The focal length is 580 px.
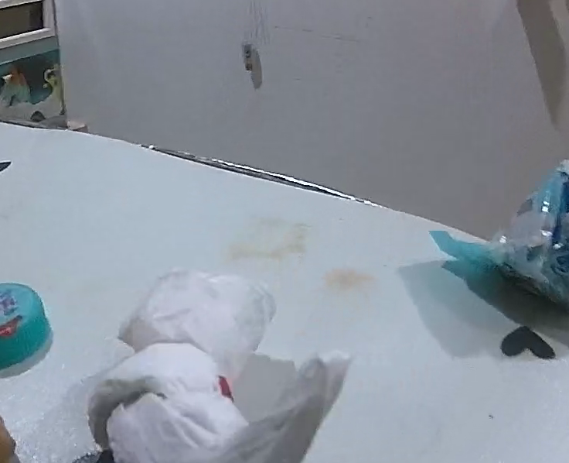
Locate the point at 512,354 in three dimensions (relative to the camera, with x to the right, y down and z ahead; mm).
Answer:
(108, 53, 249)

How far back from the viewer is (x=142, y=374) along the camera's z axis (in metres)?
0.135

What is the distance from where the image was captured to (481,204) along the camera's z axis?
88.8cm

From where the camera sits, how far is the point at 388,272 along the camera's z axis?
306mm

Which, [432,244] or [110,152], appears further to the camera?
[110,152]

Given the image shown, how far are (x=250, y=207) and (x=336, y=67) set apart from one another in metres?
0.627

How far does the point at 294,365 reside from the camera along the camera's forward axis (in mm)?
240

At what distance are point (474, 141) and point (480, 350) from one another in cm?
66.7

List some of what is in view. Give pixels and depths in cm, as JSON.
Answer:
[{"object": "crumpled white plastic bag", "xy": [205, 403], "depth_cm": 12.8}, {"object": "round teal lid", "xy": [0, 327], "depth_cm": 23.0}, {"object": "crumpled blue-and-white wrapper", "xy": [560, 242], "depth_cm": 25.7}]

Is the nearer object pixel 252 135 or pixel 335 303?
pixel 335 303

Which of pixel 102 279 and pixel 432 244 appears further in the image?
pixel 432 244

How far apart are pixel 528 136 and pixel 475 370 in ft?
2.176

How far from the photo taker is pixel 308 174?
1.050m

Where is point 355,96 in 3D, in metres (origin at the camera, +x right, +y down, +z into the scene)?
(0.121, -0.225, 0.940)

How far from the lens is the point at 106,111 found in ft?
4.200

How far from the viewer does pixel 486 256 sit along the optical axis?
11.07 inches

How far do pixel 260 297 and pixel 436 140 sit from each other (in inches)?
30.24

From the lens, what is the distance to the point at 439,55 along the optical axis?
0.830 metres
